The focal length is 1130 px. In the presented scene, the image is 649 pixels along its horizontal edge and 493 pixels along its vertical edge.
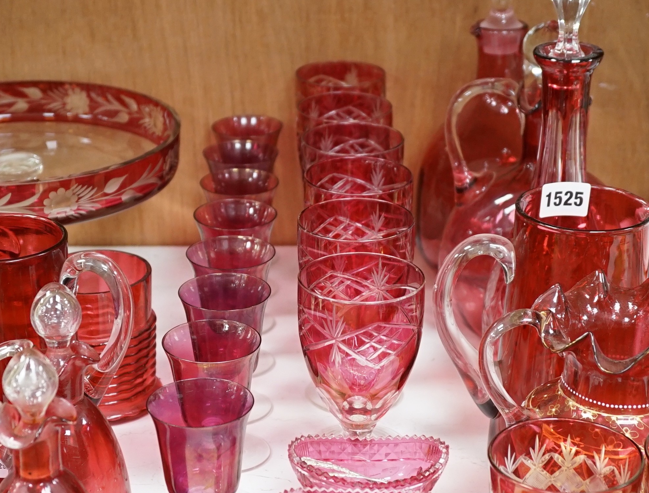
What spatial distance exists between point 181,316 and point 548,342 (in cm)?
51

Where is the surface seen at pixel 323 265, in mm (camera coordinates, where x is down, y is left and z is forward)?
(17, 1, 976)

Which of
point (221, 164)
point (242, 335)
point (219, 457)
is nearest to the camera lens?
point (219, 457)

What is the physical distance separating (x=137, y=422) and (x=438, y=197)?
1.49 feet

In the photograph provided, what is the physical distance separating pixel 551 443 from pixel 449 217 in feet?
1.65

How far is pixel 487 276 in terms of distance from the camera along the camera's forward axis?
1141 mm

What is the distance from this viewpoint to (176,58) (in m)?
1.33

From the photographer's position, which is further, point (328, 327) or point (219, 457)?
point (328, 327)

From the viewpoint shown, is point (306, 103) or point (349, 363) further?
point (306, 103)

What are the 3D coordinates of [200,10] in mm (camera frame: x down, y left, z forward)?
(-272, 143, 1310)

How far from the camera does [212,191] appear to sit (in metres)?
1.19

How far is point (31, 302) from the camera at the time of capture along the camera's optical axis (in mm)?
840

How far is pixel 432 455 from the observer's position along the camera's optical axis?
0.78 m

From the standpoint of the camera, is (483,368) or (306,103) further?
(306,103)

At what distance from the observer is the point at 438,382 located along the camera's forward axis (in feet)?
3.56

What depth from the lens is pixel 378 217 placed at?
1.05 m

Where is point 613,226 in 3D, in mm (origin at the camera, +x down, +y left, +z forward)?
(-16, -237, 933)

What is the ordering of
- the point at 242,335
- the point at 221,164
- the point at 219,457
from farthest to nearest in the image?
the point at 221,164, the point at 242,335, the point at 219,457

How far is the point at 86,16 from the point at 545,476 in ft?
2.68

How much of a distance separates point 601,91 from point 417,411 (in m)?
0.52

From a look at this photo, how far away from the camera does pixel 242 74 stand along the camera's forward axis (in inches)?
52.9

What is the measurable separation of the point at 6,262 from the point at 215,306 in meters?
0.22

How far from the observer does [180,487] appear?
2.49 feet
